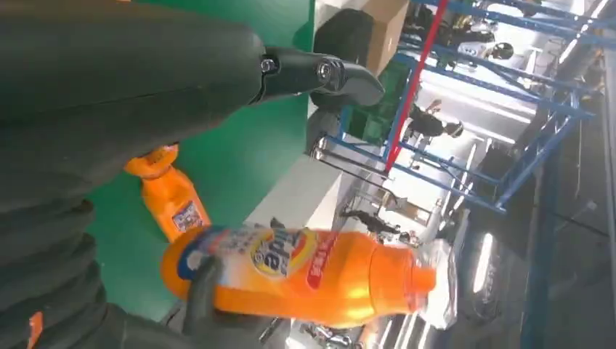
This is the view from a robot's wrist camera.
Query: How far from the camera would you say the spot at column 277, row 41 is? (in m)
Result: Depth: 0.684 m.
Query: Estimate the distance that separates the spot at column 156, row 254 and the spot at column 277, row 41. (in m)
Result: The distance is about 0.512 m.
Query: Tell me the distance between the camera and the spot at column 102, row 215. (in m)
Result: Estimated at 0.446 m.
Query: the spot at column 156, row 254 further than 0.34 m from cam
Reply YES or NO.
Result: YES.
